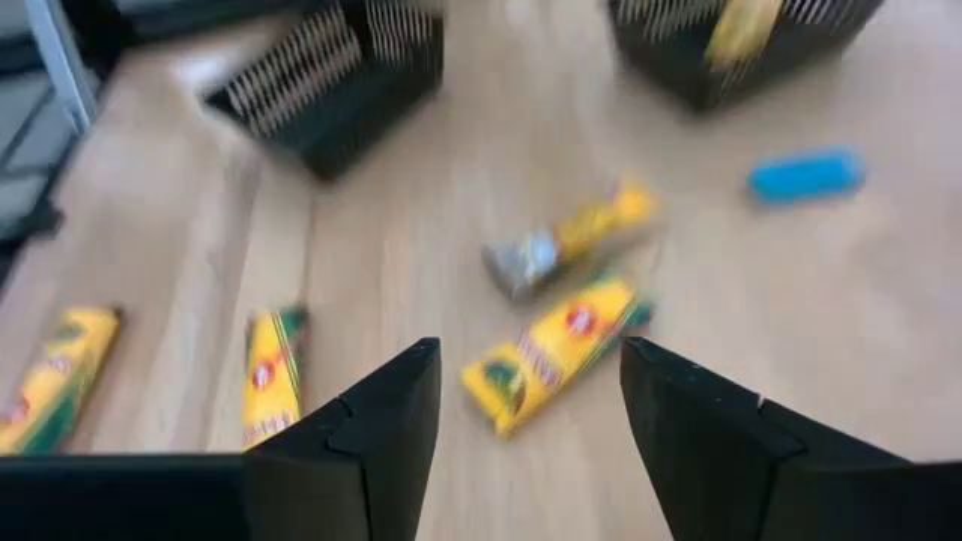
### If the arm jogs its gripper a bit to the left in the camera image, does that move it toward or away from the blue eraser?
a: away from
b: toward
a

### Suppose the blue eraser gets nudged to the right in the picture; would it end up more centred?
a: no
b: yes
a

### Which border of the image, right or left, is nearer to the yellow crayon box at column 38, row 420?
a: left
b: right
a

